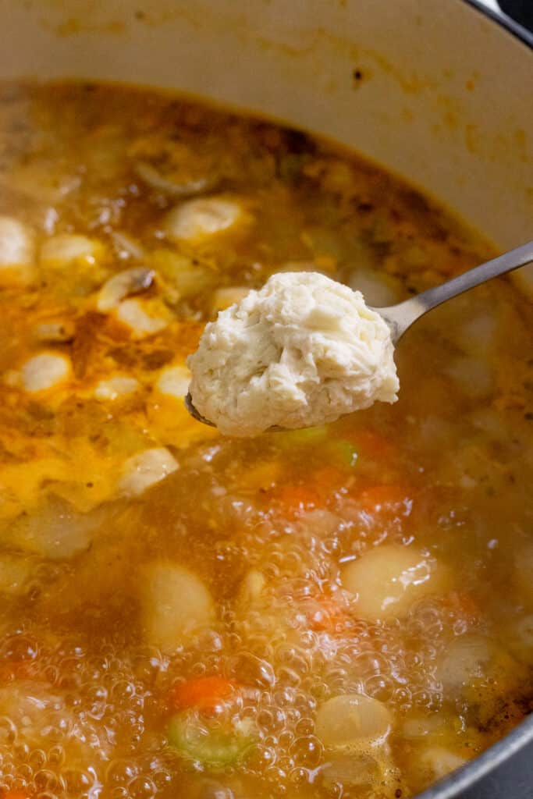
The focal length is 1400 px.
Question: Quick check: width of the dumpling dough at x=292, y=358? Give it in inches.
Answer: 1.6 inches

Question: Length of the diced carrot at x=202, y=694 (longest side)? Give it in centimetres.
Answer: 1.8 centimetres

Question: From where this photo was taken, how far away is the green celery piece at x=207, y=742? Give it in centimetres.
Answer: 37.2 centimetres

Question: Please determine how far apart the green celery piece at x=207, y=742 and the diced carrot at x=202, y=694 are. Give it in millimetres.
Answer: 14 millimetres

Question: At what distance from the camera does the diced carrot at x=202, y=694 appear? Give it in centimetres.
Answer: 38.1 centimetres

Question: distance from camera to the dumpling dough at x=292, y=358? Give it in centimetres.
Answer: 36.4 centimetres

